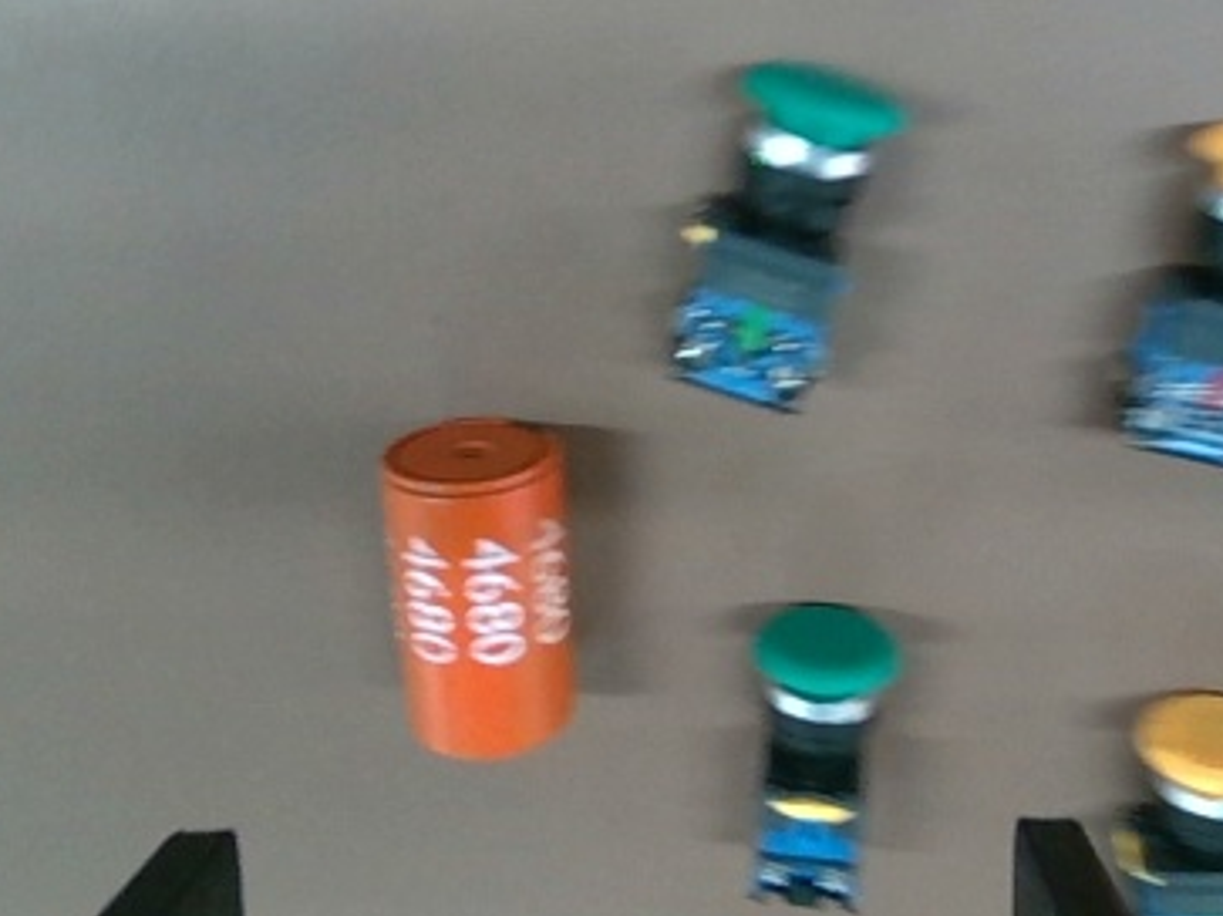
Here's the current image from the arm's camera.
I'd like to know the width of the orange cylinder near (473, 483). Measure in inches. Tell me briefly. About 1.8 in across.
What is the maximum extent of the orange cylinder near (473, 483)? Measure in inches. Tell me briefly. 3.5 in or so.
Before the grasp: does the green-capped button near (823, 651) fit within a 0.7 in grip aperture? No.
